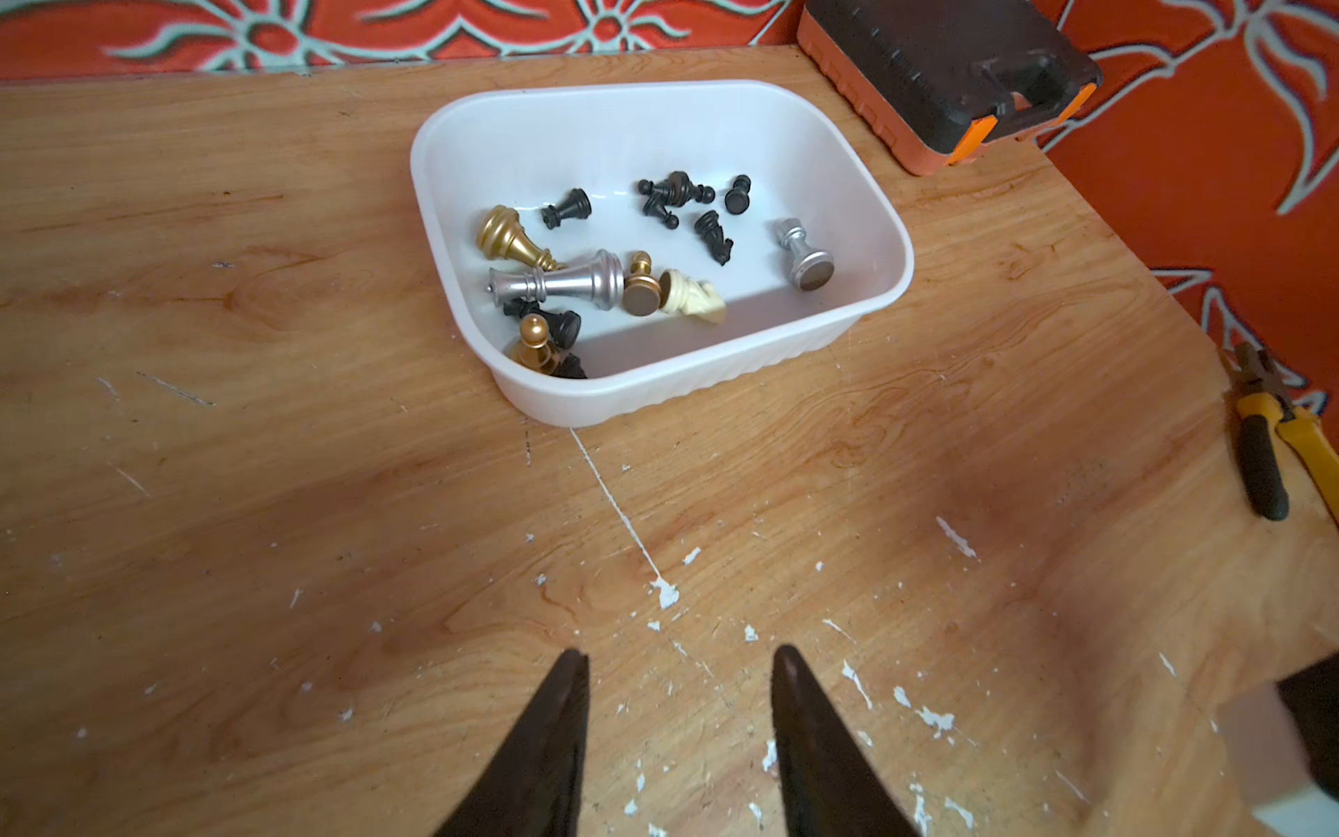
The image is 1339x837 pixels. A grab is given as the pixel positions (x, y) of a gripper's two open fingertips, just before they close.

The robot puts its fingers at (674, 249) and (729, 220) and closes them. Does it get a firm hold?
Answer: Yes

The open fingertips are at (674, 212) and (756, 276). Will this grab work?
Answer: No

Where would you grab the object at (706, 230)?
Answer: [[672, 234], [752, 256]]

